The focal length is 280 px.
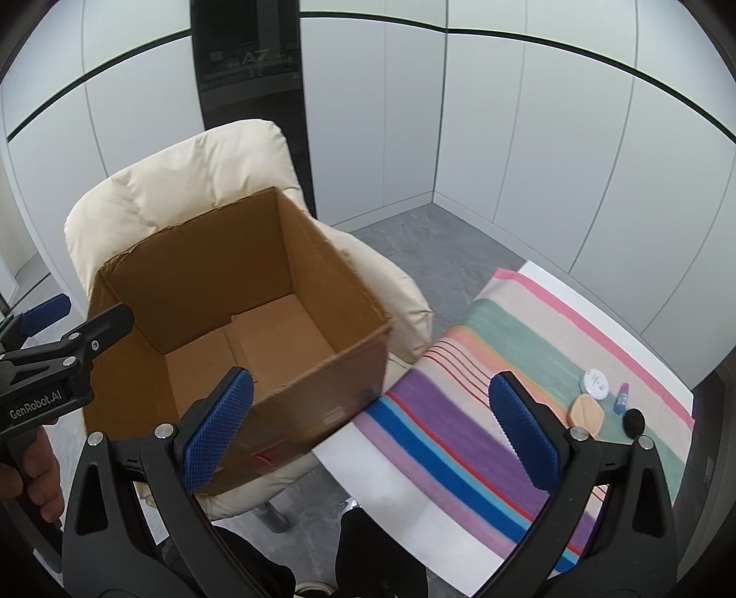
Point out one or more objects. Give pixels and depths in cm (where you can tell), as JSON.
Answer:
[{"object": "black puff", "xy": [634, 420]}, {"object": "small purple bottle", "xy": [621, 398]}, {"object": "white table", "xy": [414, 497], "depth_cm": 25.2}, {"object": "peach sponge", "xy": [584, 413], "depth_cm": 28.3}, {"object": "striped cloth", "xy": [505, 364], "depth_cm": 37.0}, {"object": "white round tin", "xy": [594, 383], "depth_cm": 31.3}]

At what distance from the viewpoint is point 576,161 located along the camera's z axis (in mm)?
802

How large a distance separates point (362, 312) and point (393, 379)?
17.7 centimetres

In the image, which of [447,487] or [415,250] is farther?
[415,250]

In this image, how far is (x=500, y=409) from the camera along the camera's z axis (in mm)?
92

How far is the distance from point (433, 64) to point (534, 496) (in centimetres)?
155.1

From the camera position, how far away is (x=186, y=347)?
0.422 metres

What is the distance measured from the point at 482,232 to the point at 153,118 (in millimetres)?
1549

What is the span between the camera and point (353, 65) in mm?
847

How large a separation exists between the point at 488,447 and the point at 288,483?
0.910 feet

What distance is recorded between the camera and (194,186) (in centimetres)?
45.8

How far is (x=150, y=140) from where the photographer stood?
0.606 meters

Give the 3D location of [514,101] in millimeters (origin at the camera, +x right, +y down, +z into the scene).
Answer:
(620, -801, 890)

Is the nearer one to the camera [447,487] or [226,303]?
[447,487]

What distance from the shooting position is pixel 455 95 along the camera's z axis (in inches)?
43.84

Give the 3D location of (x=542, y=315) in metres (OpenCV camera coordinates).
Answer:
(0.307, 0.045, 0.432)

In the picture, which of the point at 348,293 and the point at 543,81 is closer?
the point at 348,293

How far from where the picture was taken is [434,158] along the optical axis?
1424 mm
